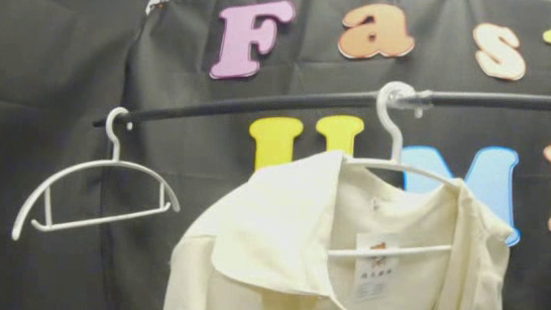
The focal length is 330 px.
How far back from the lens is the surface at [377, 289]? approximately 33.6 cm
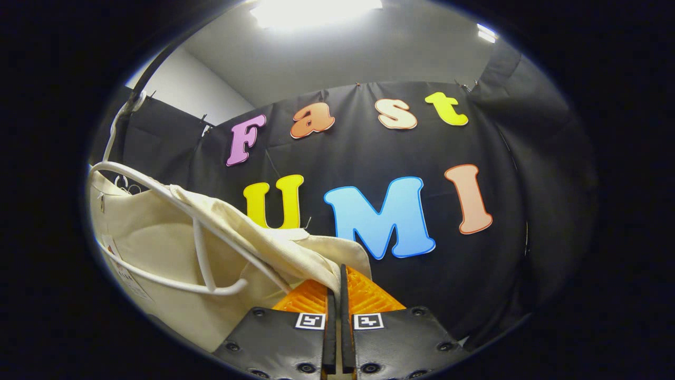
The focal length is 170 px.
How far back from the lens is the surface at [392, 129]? approximately 69.0 cm
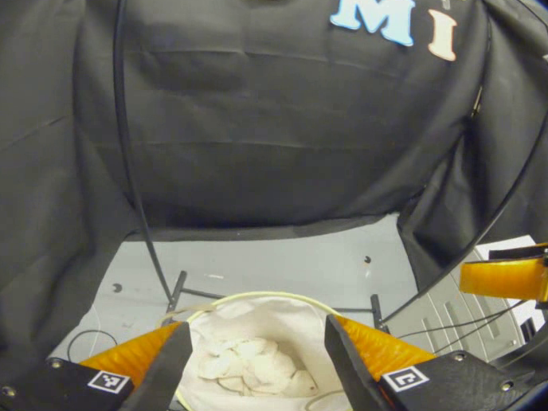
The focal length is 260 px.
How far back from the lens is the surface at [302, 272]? approximately 109.9 cm
